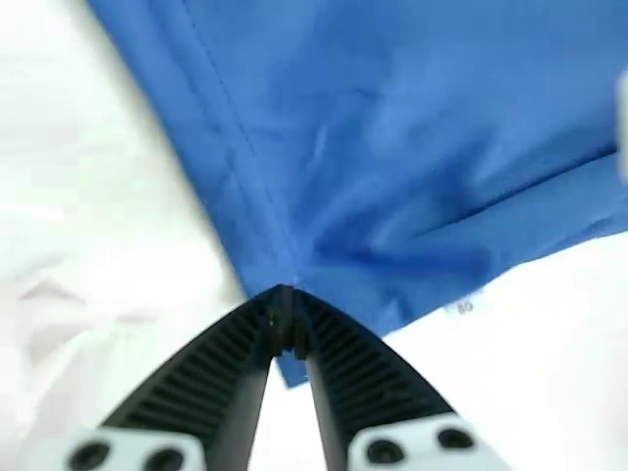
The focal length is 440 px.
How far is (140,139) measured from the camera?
0.14 m

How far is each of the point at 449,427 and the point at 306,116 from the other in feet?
0.32

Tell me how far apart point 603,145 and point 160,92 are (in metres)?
0.14

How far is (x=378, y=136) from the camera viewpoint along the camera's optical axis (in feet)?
0.46

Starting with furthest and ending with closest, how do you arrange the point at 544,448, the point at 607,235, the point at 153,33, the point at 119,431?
the point at 544,448
the point at 607,235
the point at 153,33
the point at 119,431

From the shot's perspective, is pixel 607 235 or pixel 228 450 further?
pixel 607 235

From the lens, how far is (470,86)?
13.7 cm

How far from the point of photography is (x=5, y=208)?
0.485 feet

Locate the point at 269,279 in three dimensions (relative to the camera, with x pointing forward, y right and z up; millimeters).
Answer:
(160, -16, -16)

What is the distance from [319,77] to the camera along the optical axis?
0.13 metres

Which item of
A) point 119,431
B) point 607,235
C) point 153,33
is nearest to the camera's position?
point 119,431

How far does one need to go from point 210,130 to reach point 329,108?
0.04 meters

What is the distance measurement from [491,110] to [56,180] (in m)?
0.14

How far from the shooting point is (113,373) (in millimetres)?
178

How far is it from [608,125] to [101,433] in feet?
0.53

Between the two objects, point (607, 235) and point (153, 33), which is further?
point (607, 235)

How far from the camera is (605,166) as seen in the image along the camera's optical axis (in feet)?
0.48

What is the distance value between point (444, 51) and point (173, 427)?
0.12 meters

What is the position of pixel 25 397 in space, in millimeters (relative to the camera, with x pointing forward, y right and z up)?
(183, -119, -67)

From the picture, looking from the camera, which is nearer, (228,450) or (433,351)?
(228,450)

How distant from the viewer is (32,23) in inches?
4.92

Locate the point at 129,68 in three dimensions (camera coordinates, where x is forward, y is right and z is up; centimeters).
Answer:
(13.1, -5.4, 4.9)

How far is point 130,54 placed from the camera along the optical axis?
129mm
